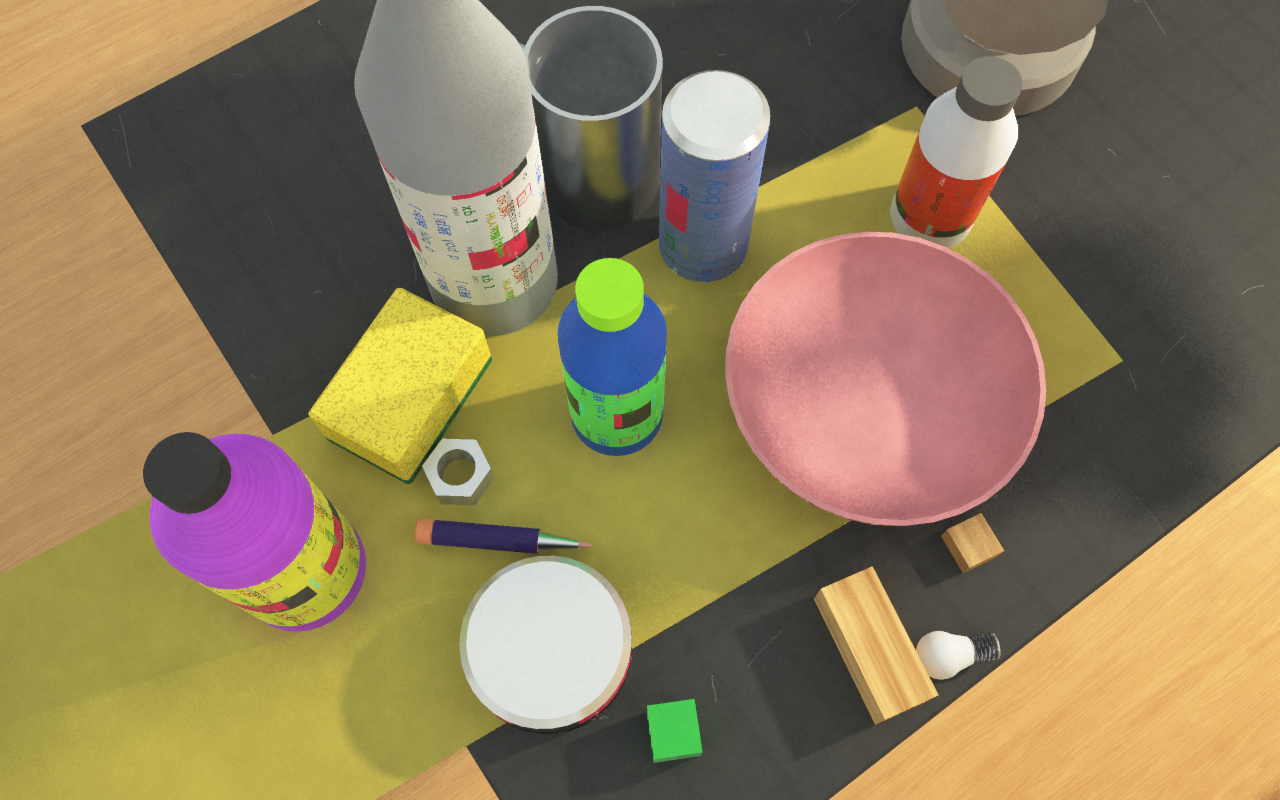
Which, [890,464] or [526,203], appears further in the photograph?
[890,464]

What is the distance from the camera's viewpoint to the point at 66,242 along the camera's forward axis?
1.46m

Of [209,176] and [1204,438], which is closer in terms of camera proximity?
[1204,438]

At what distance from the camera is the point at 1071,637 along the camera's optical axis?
1.27 meters

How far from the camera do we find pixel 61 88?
61.16 inches

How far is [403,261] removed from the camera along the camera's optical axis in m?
0.67

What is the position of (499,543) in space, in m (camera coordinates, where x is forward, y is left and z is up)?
(0.591, 0.074, -0.076)

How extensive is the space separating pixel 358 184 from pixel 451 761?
749 mm

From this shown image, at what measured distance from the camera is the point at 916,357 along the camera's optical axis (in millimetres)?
639

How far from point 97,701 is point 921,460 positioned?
0.45 m

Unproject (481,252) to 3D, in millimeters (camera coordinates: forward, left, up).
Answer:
(560, 79, 74)

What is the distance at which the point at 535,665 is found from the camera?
544 mm

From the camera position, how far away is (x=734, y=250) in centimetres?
63.2

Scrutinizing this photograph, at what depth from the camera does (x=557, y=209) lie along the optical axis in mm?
673

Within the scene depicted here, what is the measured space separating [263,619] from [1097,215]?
530 millimetres

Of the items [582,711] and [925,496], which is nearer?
[582,711]

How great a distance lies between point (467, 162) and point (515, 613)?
0.721 ft
